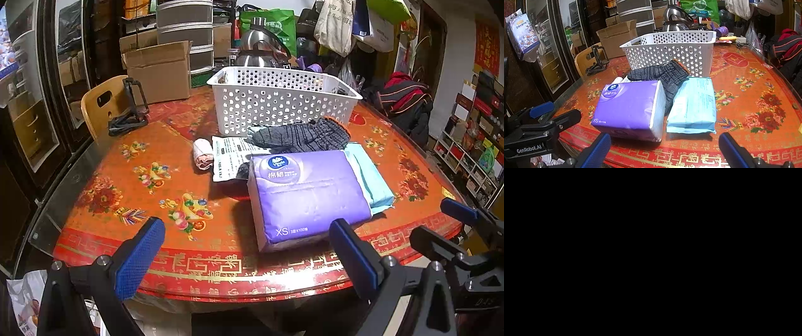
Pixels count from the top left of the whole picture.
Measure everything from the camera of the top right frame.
The width of the blue pack seen at column 693, row 104 is 0.085 m.
The camera depth at the blue pack seen at column 693, row 104 is 0.232 m.
